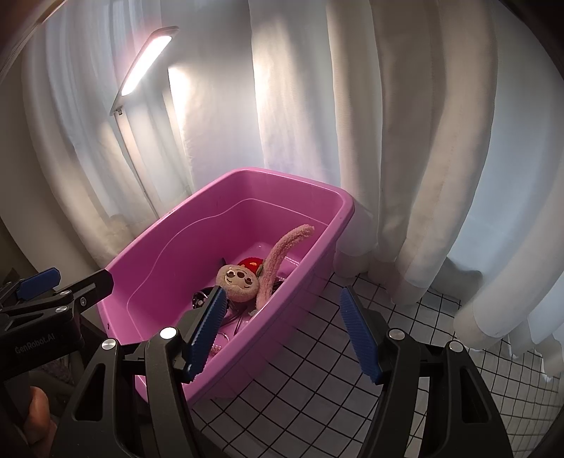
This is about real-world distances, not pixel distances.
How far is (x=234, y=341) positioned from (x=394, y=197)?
0.860ft

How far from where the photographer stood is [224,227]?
0.425 m

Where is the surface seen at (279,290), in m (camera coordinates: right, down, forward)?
(-0.004, 0.048, 0.200)

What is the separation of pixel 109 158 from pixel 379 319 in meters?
0.621

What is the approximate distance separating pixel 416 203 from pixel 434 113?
124 millimetres

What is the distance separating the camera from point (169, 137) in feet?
1.746

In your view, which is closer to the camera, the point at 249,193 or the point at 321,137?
the point at 321,137

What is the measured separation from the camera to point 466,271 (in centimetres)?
28.8

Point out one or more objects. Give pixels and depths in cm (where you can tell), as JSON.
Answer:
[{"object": "white desk lamp", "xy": [146, 58]}, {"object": "pink plastic tub", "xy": [347, 211], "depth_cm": 27.0}]

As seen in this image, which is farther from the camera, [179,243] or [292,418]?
[179,243]

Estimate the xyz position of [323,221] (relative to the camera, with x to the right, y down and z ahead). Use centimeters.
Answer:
(6.8, -3.0, 35.4)

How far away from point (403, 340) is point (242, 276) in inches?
13.14

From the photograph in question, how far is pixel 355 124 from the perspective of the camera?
0.218 metres

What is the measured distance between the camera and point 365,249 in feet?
1.170

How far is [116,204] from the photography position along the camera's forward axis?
498mm

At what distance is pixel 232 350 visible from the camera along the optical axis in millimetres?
162

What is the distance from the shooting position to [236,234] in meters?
0.457

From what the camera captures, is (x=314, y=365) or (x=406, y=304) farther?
(x=406, y=304)
